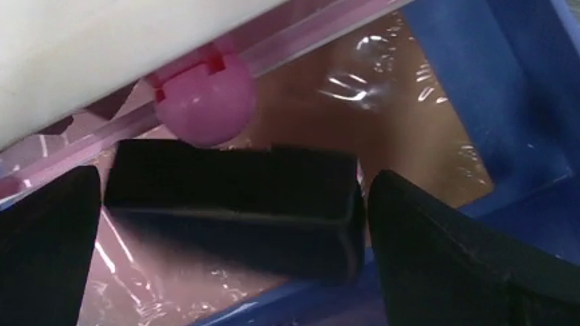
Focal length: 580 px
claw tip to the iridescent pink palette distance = 80 millimeters
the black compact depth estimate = 132 millimeters
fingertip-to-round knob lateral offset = left: 4 millimeters
